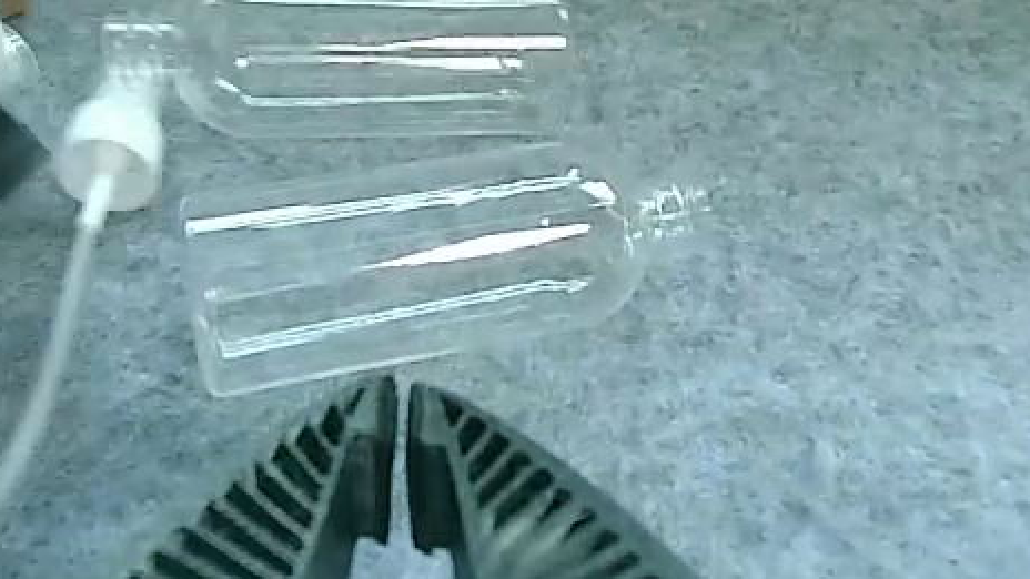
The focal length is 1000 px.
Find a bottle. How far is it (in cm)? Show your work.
Pixel: (433, 256)
Edges: (191, 297), (692, 224)
Apparent span = √((692 − 191)² + (297 − 224)²) = 506 px
Real span ≈ 12.1 cm
Depth = focal length × real span ÷ apparent span = 1000 × 12.1 ÷ 506 = 23.9 cm
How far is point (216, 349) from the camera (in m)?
0.22
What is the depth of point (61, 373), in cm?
21.3
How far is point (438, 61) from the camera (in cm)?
28.6
